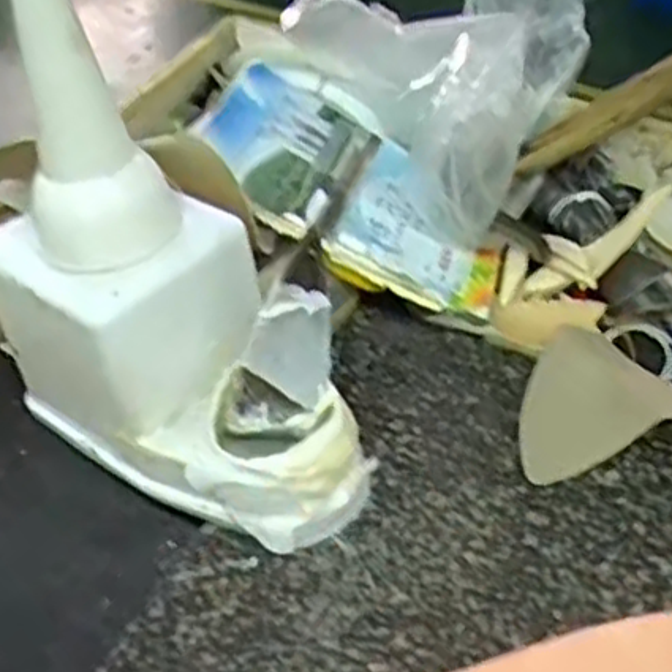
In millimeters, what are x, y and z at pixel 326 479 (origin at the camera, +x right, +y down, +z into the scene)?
(-5, 72, 487)

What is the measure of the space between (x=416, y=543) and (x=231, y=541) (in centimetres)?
9.5

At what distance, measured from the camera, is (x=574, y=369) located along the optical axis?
577 mm

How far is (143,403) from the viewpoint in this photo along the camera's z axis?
1.611ft

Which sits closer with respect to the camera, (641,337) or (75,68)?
(75,68)

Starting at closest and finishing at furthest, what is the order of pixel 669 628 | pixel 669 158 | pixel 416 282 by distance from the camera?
pixel 669 628 < pixel 416 282 < pixel 669 158

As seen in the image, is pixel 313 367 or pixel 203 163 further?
pixel 203 163

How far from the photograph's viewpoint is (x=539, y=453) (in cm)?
67.5

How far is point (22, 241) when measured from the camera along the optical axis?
49.9 cm

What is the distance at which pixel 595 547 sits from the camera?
0.492 metres

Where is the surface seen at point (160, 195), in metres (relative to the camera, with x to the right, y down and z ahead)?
(-0.089, -0.071, 0.499)

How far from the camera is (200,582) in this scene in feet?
1.581

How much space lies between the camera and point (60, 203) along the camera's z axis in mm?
473

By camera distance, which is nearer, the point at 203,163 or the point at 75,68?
the point at 75,68

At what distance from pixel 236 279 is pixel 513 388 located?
177mm

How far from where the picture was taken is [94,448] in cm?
54.0

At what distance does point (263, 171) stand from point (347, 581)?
26.0cm

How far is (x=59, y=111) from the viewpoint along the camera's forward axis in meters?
0.453

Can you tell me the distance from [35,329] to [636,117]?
40.1cm

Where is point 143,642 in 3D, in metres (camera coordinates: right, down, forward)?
(-0.091, 0.145, 0.459)

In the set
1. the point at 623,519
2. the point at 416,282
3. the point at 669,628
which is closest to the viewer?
the point at 669,628

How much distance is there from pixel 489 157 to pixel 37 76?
25.8cm

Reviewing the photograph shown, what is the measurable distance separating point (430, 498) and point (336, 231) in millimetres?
177
